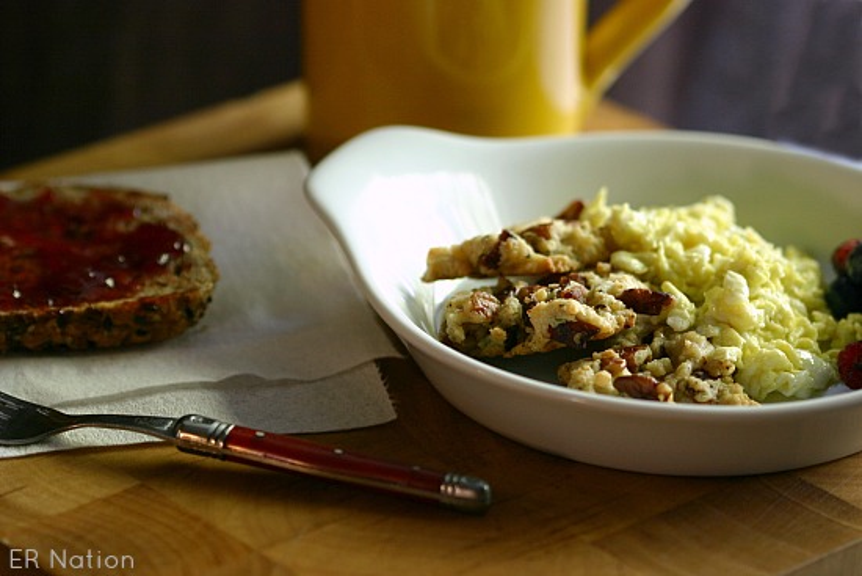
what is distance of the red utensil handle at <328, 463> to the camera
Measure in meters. The red utensil handle at <328, 463> has a depth from the camera of 0.524 m.
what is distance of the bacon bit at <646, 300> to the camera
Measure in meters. The bacon bit at <646, 300> has a depth from the camera of 0.562 m.
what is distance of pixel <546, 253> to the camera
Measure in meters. Pixel <546, 253> has a depth from the camera of 0.592 m.
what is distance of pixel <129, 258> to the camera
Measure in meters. Pixel <129, 258> has a depth from the camera of 0.638 m.
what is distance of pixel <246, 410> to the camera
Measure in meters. Pixel <246, 410> has a depth from the camera of 0.580 m.
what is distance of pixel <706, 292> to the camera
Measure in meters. Pixel <706, 292> has a depth from the camera of 0.568 m.
